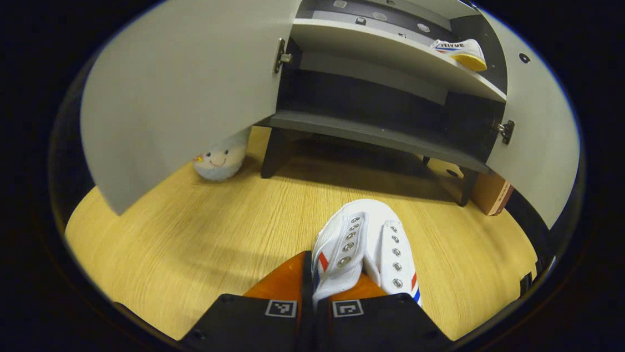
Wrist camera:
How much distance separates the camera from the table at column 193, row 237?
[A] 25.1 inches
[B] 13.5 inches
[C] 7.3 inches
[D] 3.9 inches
[C]
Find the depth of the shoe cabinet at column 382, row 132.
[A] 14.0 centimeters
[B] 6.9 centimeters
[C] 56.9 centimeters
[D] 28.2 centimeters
[D]
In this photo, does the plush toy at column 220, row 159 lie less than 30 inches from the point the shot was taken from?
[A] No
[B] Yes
[B]
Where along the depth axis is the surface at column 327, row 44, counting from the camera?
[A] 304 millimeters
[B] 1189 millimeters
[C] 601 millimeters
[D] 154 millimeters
[A]
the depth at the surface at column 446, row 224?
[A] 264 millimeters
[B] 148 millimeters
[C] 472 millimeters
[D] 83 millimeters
[A]
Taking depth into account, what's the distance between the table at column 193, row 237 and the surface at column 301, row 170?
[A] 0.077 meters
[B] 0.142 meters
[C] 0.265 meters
[C]
